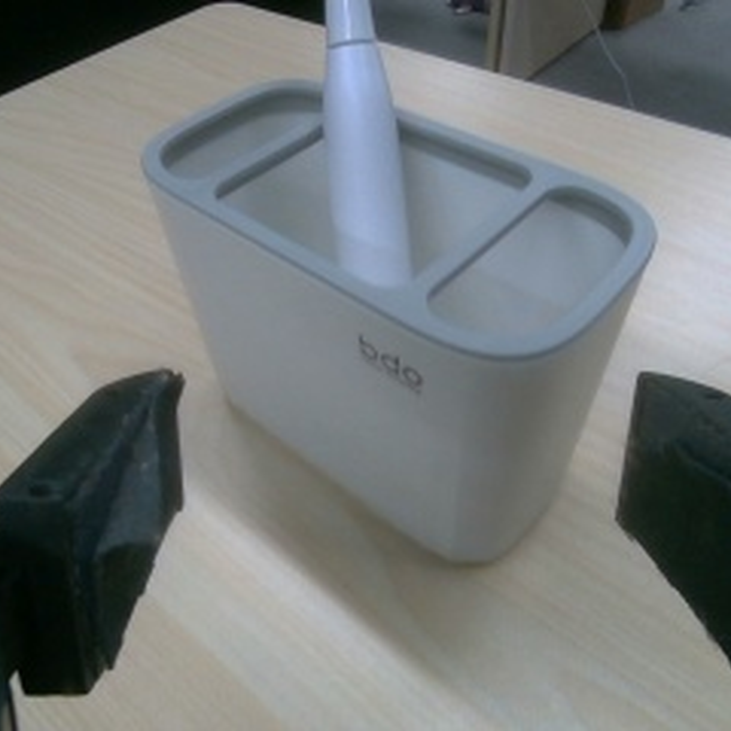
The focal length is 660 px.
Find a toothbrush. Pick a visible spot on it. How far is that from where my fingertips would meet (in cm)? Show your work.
Where the fingertips would meet: at (392, 403), depth ~ 11.2 cm
Toothbrush: at (360, 132), depth ~ 19.9 cm
Forward = object depth - fingertip depth = 19.9 - 11.2 = 8.7 cm
Right of the fingertips ~ -0.3 cm
Down from the fingertips ~ -7.6 cm
Distance = sqrt(forward**2 + right**2 + down**2) = sqrt(8.7**2 + (-0.3)**2 + (-7.6)**2) = 11.6 cm
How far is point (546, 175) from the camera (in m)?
0.185
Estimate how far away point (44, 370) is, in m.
0.303
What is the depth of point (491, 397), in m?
0.152
